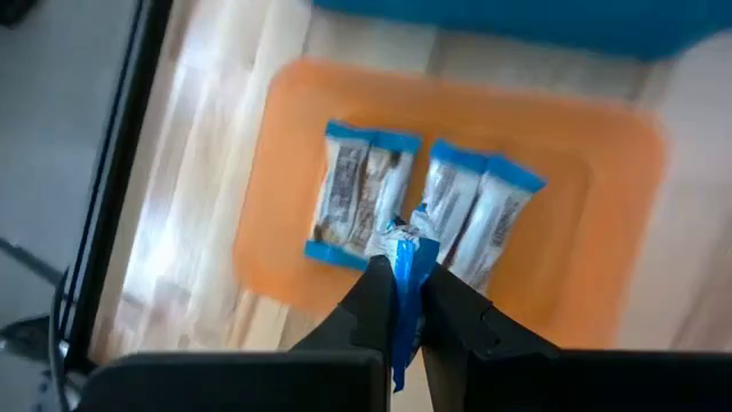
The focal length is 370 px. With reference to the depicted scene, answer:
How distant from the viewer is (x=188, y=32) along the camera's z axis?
11.96 inches

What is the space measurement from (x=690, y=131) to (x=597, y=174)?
1.89 inches

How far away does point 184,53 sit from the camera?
304 millimetres

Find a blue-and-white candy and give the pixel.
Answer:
(403, 262)

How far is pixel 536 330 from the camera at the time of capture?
0.216 metres

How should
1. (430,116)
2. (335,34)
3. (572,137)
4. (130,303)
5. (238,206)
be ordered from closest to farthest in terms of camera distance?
(572,137) → (430,116) → (335,34) → (238,206) → (130,303)

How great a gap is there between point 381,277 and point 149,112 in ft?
1.027

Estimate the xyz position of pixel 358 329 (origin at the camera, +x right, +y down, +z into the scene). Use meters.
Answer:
(-0.002, 0.021, 0.065)

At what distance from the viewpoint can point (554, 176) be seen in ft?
0.702

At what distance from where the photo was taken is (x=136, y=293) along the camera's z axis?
32.1 cm

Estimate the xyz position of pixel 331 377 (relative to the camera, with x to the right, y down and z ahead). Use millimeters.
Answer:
(-4, 16, 35)

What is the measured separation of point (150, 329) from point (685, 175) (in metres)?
0.394

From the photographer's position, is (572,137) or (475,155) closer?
(475,155)

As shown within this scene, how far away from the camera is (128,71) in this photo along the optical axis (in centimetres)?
30.0

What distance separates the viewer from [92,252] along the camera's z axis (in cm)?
31.5

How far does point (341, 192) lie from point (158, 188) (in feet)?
0.581

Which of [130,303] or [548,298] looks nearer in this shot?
[548,298]

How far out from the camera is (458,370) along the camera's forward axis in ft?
0.231
